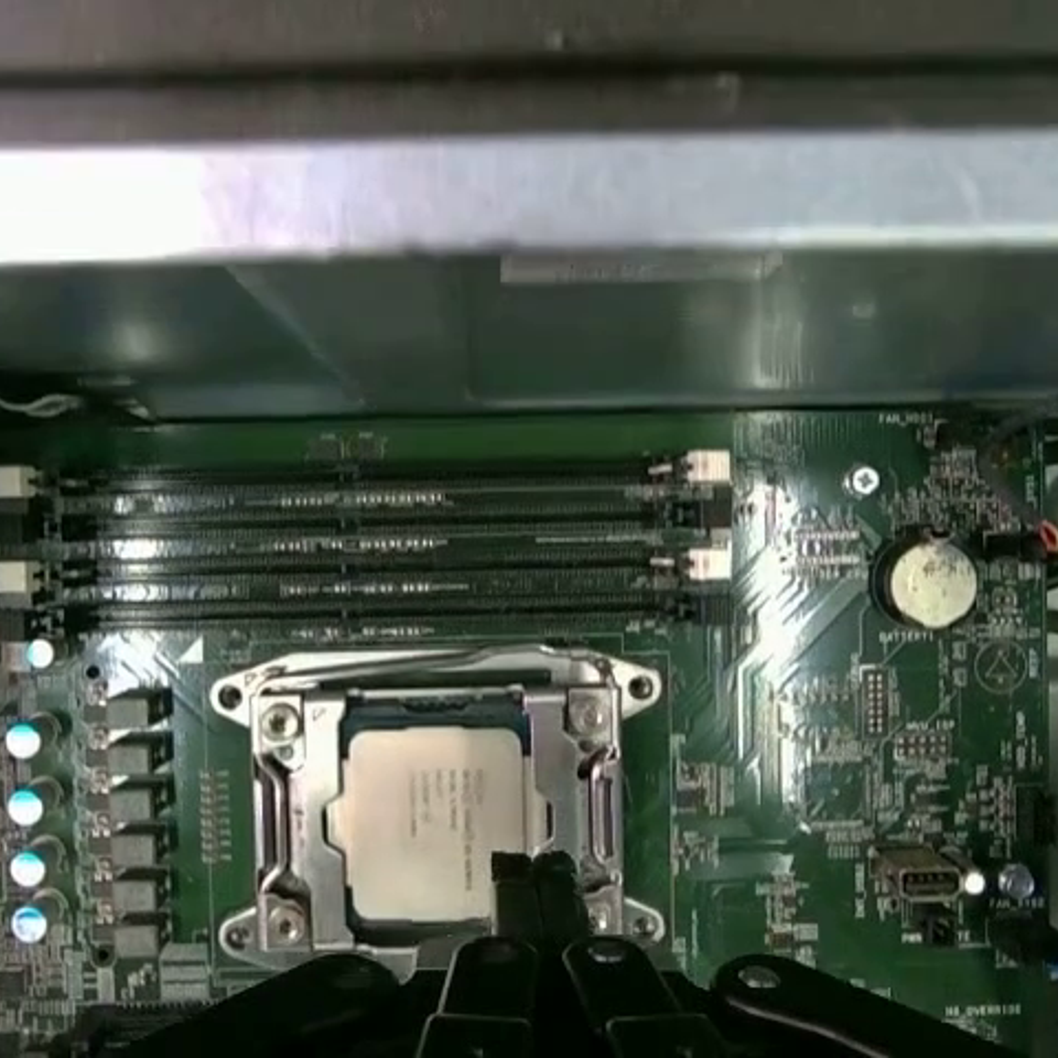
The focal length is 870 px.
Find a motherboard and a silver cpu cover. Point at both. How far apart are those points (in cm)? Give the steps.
Motherboard: pixel (710, 655), depth: about 20.2 cm
Silver cpu cover: pixel (382, 821), depth: about 19.4 cm
Offset in the image plane: about 8.3 cm
Depth offset = 20.2 - 19.4 = 0.8 cm
Total distance = sqrt(offset in the image plane^2 + depth offset^2) = sqrt(8.3^2 + 0.8^2) = 8.3 cm
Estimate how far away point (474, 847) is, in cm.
19.3
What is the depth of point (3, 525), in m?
0.18
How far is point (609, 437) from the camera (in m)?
0.20
